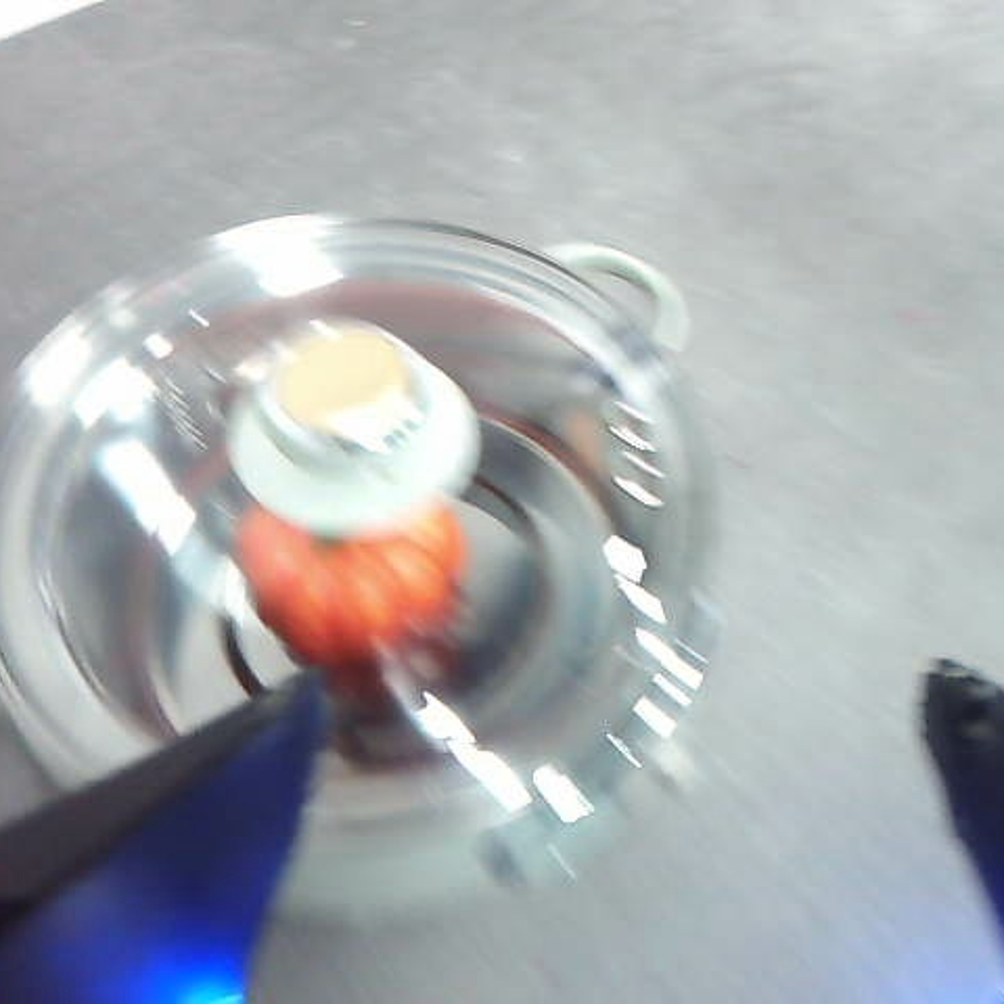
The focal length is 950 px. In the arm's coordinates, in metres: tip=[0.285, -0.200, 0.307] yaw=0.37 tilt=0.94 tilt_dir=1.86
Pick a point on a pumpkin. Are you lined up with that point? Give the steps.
Pumpkin: at (352, 582)
Spot straight below the gripper: (555, 978)
Error right in the picture ≈ -0.076 m
Error up in the picture ≈ 0.101 m
Picture right, in the arm's axes = (cos(yaw), sin(yaw)) = (cos(0.37), sin(0.37)) = (0.932, 0.362)
Picture up, in the arm's axes = (-sin(yaw), cos(yaw)) = (-0.362, 0.932)
Move = error right · picture right + error up · picture up = -0.076 · (0.932, 0.362) + 0.101 · (-0.362, 0.932) = (-0.107, 0.067) m
Goal = tip + move = (0.285, -0.200) + (-0.107, 0.067) = (0.178, -0.133) m
Distance to move = √((-0.107)² + 0.067²) = 0.126 m
Lined up (within 0.02 m)? 0.126 ≥ 0.02, so no
